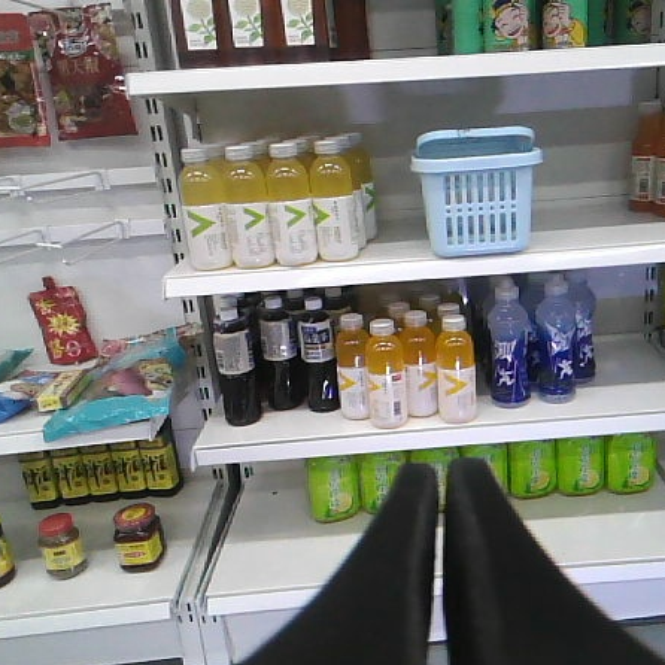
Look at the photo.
The physical width of the light blue basket comes out to 0.17 m.
Straight-line distance, the light blue basket to the white shelves: 0.67 m.
